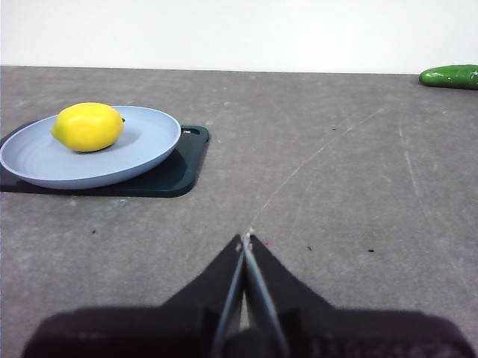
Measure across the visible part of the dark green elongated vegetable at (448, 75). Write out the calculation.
Real size ~ 4.1 cm
Edges: (448, 66), (448, 87)
Size in pixels = 87 - 66 = 21 px
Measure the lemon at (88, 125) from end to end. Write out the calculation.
Real size ~ 6.2 cm
Edges: (76, 150), (100, 103)
Size in pixels = sqrt((100 - 76)**2 + (150 - 103)**2) = 53 px
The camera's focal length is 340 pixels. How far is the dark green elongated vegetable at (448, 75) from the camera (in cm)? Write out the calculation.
Depth = focal length * real size / size in pixels = 340 * 4.1 / 21 = 66.4 cm
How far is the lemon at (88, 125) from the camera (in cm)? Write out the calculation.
Depth = focal length * real size / size in pixels = 340 * 6.2 / 53 = 39.8 cm
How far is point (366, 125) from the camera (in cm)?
50.2
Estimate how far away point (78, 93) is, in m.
0.610
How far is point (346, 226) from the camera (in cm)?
31.8
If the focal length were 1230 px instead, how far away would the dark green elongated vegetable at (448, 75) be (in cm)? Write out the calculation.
Depth = focal length * real size / size in pixels = 1230 * 4.1 / 21 = 240.1 cm
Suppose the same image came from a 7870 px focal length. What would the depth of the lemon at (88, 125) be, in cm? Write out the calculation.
Depth = focal length * real size / size in pixels = 7870 * 6.2 / 53 = 920.6 cm
